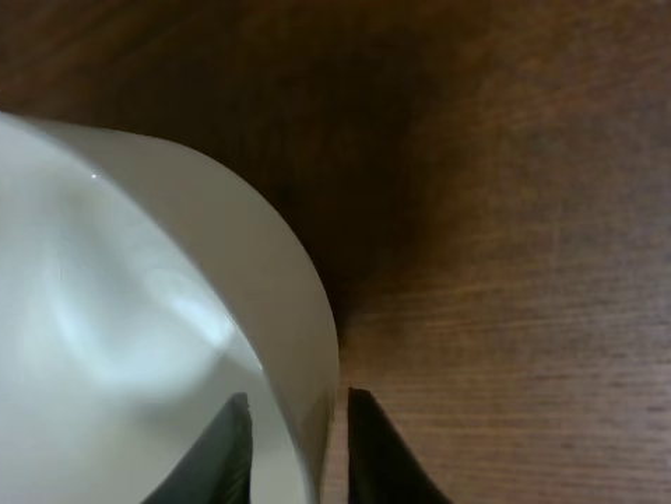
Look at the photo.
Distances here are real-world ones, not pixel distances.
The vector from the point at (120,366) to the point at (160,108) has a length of 3 in.
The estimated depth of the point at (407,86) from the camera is 3 in.
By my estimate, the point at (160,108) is 4 in from the camera.
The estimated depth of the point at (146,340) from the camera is 5 in.
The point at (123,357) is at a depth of 5 in.
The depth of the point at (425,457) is 5 in.
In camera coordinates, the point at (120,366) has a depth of 5 in.
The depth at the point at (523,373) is 4 in.
